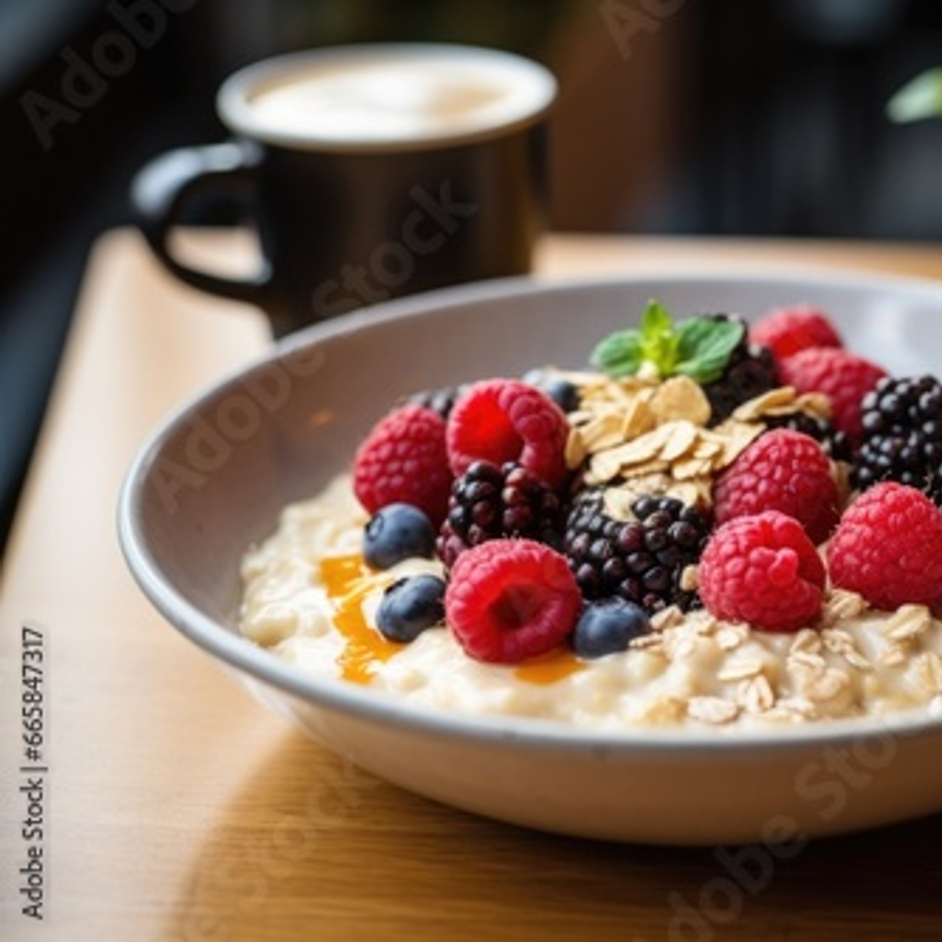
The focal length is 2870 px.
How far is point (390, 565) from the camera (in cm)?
54.2
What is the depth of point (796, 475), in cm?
53.5
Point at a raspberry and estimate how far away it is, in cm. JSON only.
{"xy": [511, 599], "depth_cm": 50.3}
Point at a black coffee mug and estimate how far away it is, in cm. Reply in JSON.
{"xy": [365, 176], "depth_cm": 67.5}
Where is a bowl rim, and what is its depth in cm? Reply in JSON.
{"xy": [709, 743], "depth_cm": 44.8}
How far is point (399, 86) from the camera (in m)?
0.73
